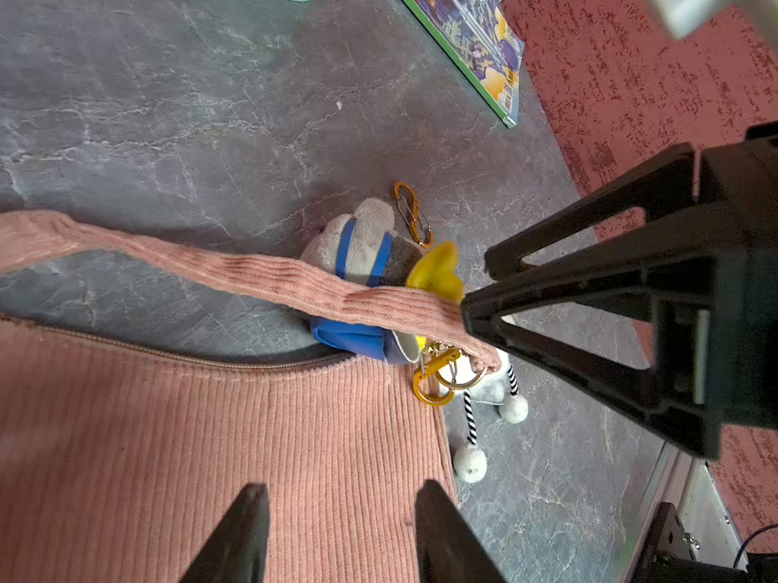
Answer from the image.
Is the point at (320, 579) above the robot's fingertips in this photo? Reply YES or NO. NO
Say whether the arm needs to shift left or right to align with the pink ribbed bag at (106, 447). left
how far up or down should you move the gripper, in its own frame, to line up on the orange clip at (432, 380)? down 0.056 meters
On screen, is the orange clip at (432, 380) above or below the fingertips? above
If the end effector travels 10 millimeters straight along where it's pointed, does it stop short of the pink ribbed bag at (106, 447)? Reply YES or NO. YES
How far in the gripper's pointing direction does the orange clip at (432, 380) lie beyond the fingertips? about 0.111 meters
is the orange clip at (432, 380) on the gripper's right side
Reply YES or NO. YES
